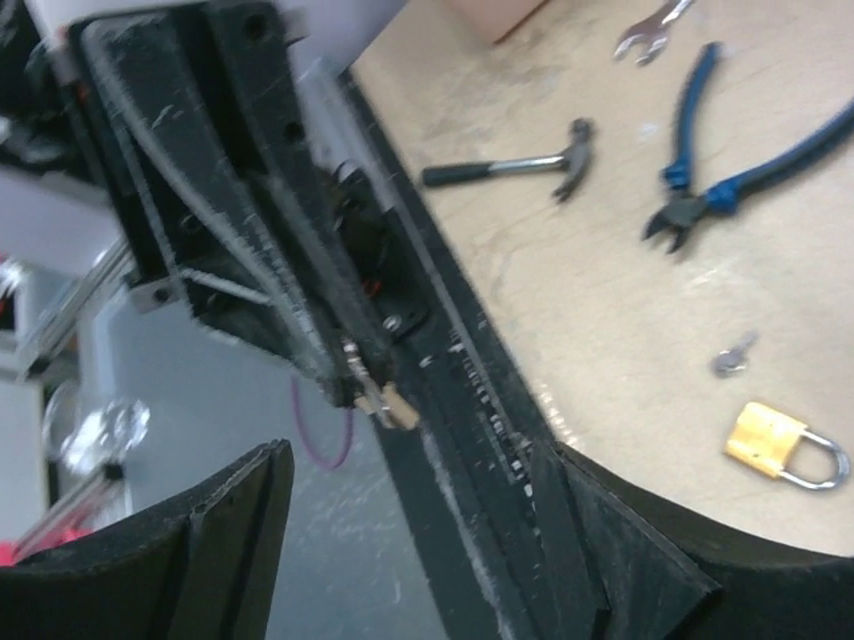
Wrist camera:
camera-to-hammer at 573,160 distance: 45 cm.
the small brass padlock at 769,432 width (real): 3 cm.
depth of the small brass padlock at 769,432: 33 cm.
